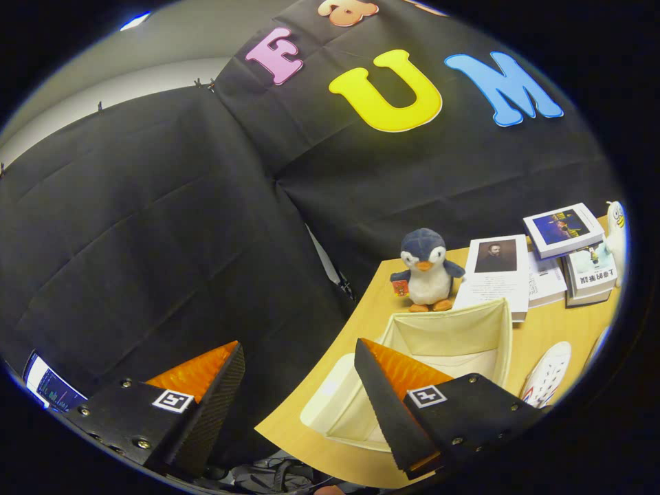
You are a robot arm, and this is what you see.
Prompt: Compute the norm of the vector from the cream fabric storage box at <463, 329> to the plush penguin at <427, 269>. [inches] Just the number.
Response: 7.5

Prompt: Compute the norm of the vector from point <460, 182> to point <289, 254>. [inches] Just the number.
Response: 29.3

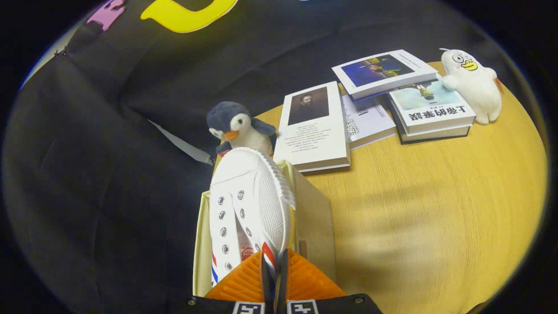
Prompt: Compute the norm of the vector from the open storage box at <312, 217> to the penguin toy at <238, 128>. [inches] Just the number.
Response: 11.0

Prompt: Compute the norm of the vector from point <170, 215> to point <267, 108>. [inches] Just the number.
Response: 28.9

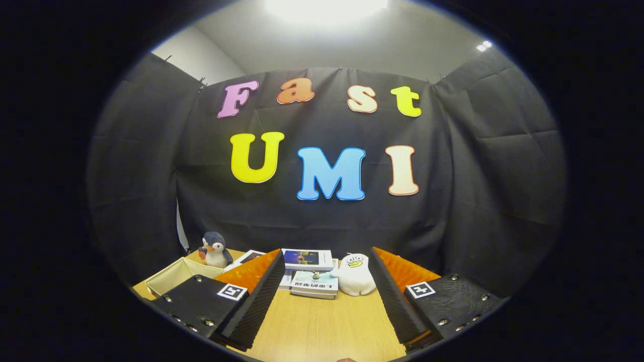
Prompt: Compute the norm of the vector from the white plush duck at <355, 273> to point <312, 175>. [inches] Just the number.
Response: 24.1

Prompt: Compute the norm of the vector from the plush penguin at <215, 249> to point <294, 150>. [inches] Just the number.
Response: 28.1

